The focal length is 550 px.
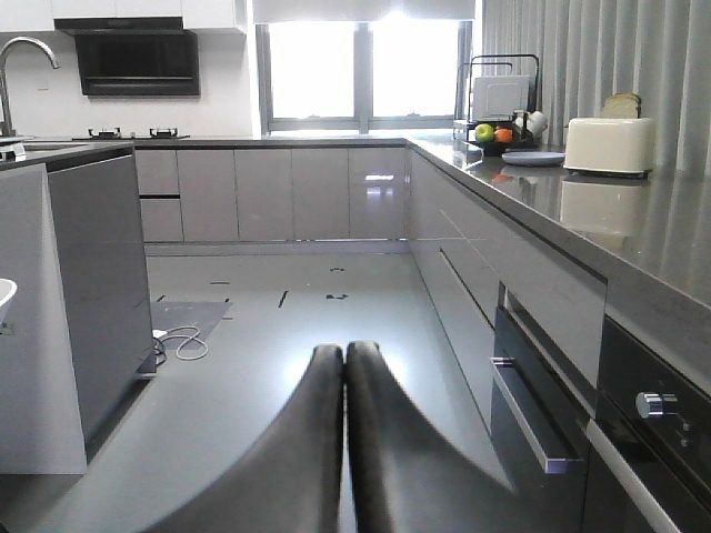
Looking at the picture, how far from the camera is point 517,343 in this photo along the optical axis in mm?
1291

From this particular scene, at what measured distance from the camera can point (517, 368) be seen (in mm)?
1300

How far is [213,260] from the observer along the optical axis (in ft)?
12.621

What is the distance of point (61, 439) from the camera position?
1573 mm

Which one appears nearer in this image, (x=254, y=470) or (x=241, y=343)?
(x=254, y=470)

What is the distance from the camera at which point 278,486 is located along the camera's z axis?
0.219 feet

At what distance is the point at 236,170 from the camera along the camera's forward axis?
3.841 m

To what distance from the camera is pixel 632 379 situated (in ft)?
2.358

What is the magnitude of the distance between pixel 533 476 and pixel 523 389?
17.8 centimetres

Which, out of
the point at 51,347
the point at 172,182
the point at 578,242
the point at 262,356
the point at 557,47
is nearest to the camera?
the point at 578,242

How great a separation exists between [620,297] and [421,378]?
1.428 m

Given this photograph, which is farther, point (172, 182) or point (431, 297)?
point (172, 182)

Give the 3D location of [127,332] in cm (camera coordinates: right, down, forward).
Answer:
(-74.8, 31.7, 193.0)

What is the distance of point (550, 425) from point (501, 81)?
2348 mm

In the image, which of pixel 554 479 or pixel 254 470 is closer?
pixel 254 470

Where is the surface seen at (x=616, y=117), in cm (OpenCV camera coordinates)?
(77.6, -35.4, 156.6)

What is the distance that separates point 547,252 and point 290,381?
1320mm

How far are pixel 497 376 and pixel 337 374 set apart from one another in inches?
52.99

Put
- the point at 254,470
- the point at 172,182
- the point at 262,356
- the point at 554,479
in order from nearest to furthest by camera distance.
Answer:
the point at 254,470 → the point at 554,479 → the point at 262,356 → the point at 172,182

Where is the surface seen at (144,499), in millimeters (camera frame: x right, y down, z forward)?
(-518, 679, 1462)

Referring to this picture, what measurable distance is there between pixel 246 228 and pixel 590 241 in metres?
3.298

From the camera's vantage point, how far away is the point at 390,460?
7.3 centimetres

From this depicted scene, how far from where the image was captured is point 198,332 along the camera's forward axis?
101.89 inches
